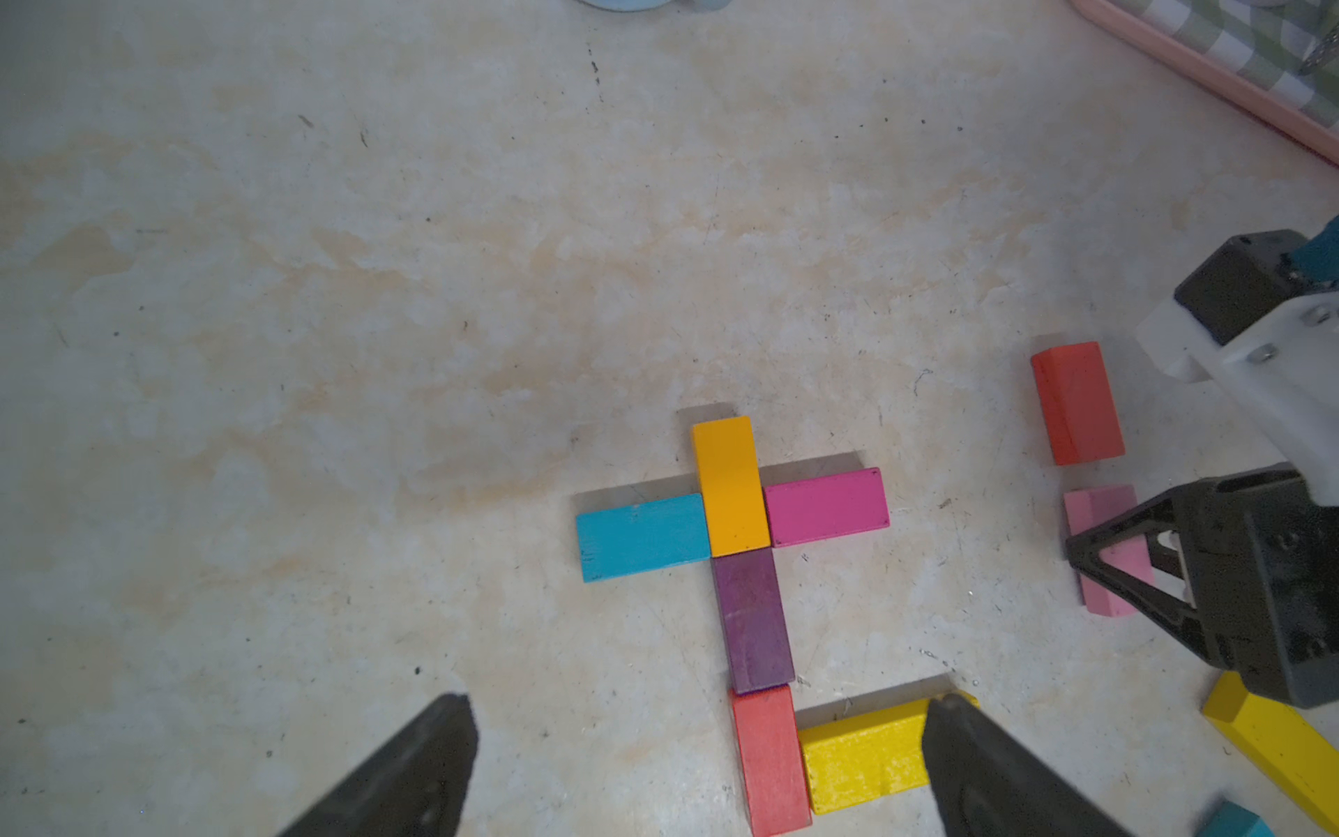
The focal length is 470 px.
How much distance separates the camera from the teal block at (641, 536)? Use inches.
About 8.5 inches
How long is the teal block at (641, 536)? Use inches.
About 2.3 inches
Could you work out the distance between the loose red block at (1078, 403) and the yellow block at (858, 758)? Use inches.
About 8.0 inches
